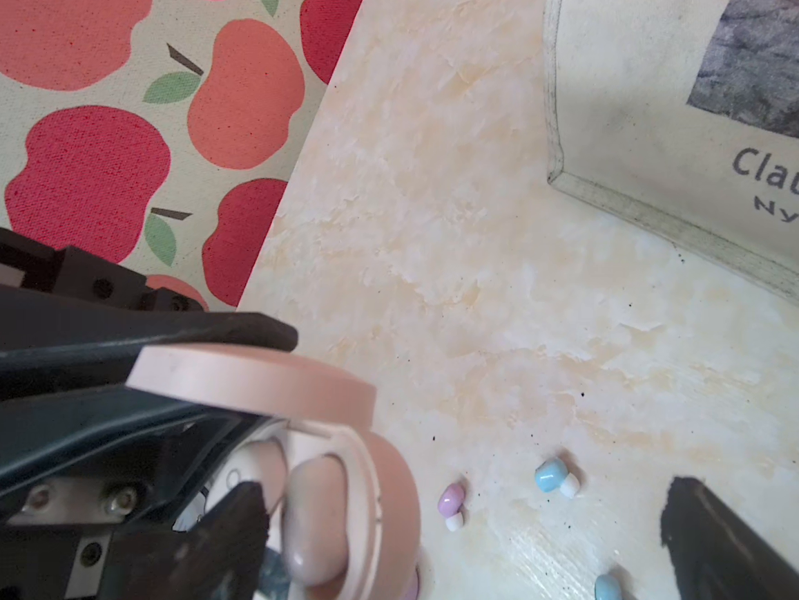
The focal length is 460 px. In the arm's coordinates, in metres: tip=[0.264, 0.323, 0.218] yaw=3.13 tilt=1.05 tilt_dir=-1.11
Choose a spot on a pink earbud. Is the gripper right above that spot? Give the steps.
Pink earbud: at (313, 520)
Where the gripper would land: (707, 487)
Gap right in the picture ≈ -0.020 m
Gap up in the picture ≈ -0.002 m
Picture right, in the arm's axes = (cos(yaw), sin(yaw)) = (cos(3.13), sin(3.13)) = (-1.000, 0.012)
Picture up, in the arm's axes = (-sin(yaw), cos(yaw)) = (-0.012, -1.000)
Move = gap right × picture right + gap up × picture up = -0.020 × (-1.000, 0.012) + (-0.002) × (-0.012, -1.000) = (0.020, 0.002) m
New position = tip + move = (0.264, 0.323) + (0.020, 0.002) = (0.284, 0.325) m
Distance to move = √(0.020² + 0.002²) = 0.02010 m
Lined up (within 0.02 m)? 0.02010 ≥ 0.02, so no
